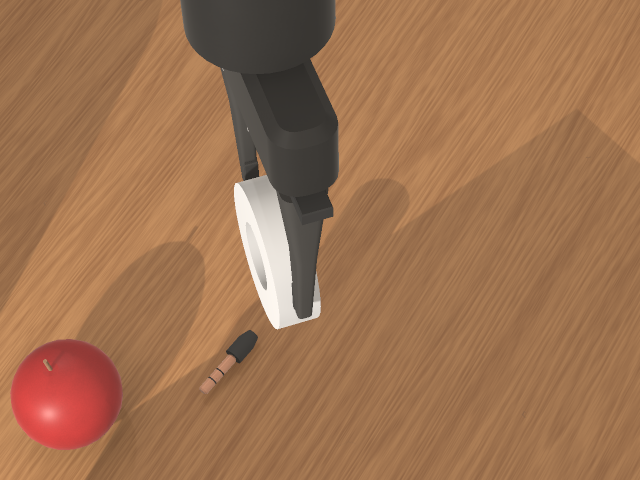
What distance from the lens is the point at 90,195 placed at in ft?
3.372

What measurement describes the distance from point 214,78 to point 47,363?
291mm

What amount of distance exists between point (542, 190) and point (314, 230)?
0.423 metres

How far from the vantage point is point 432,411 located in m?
0.885

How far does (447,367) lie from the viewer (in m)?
0.900

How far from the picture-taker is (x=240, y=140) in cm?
64.9

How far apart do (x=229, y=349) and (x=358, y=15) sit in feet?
0.972

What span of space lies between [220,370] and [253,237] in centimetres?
26.3

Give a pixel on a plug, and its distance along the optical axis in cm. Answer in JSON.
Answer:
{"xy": [233, 356], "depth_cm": 92.2}

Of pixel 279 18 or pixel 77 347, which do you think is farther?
pixel 77 347

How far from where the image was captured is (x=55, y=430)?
2.860 ft

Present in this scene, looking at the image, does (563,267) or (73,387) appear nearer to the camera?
(73,387)

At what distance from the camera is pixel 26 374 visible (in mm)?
879

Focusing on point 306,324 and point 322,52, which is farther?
point 322,52

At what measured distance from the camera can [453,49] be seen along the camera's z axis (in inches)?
41.15

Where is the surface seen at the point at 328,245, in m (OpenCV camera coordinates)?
(0.006, 0.004, 0.968)

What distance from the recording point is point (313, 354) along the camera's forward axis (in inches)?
36.31

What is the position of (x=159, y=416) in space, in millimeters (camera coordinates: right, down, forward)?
(-101, 111, 916)
